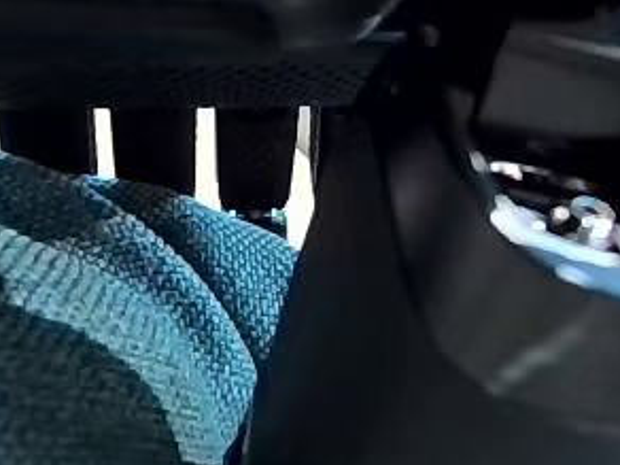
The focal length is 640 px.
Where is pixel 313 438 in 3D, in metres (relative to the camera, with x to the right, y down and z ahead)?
(0.000, 0.022, 0.073)

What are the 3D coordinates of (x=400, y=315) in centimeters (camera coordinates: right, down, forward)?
(0.8, 0.7, 6.1)

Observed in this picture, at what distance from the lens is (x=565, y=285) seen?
0.05m

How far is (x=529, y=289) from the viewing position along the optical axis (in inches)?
2.15

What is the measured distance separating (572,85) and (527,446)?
1.29 inches

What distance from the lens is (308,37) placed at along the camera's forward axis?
0.06 m

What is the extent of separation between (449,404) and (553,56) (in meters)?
0.03

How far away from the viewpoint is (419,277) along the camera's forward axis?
0.06 meters

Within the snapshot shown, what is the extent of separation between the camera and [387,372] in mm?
64

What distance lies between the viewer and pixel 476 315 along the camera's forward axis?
57 millimetres

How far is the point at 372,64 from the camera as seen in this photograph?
0.232 ft

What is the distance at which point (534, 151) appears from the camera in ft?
0.21

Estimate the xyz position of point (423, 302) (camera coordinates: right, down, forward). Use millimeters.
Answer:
(10, 6, 59)

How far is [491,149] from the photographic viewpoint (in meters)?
0.06
